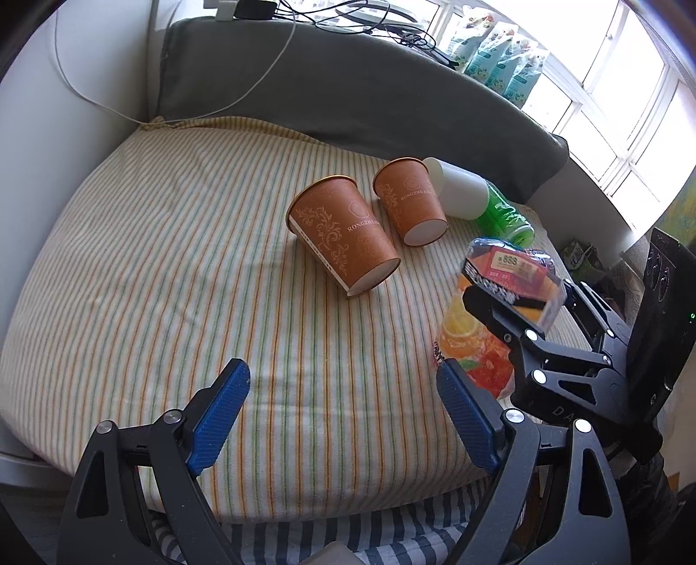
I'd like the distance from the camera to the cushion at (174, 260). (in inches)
7.7
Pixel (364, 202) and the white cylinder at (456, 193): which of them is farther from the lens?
white cylinder at (456, 193)
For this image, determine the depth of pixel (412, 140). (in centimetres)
42.3
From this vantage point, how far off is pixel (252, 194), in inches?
10.7
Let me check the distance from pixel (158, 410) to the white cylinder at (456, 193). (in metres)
0.375
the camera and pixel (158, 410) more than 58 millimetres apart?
Yep
